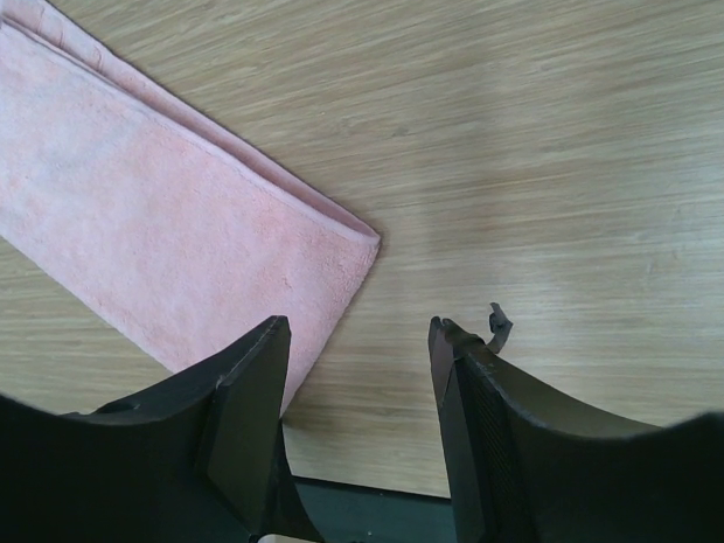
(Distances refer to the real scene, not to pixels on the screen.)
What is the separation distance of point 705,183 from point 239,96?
0.27 meters

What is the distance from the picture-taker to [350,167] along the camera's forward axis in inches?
11.00

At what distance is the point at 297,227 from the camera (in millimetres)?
303

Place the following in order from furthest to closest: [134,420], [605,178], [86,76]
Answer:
[86,76], [605,178], [134,420]

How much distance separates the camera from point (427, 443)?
0.31 metres

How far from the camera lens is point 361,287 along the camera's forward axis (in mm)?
298

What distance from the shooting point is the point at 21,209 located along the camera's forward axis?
0.41m

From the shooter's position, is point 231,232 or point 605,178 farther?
point 231,232

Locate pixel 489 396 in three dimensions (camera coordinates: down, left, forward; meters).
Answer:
(0.022, -0.023, 0.082)

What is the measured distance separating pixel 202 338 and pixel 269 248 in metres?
0.10

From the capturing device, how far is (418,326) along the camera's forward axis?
0.947ft

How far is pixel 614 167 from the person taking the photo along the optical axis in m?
0.22

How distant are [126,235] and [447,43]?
0.28m

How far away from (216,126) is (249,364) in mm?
252

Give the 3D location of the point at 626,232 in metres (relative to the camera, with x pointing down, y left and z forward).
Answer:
(-0.020, -0.134, 0.229)

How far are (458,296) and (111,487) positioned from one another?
0.24 m

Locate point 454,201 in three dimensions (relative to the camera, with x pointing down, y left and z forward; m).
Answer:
(-0.040, -0.053, 0.259)

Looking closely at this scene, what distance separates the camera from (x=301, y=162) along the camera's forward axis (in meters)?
0.29

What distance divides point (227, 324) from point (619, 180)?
273mm

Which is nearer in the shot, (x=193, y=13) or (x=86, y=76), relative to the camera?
(x=193, y=13)

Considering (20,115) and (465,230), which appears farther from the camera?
(20,115)

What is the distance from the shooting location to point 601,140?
8.76 inches

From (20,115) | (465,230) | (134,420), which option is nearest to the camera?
(134,420)
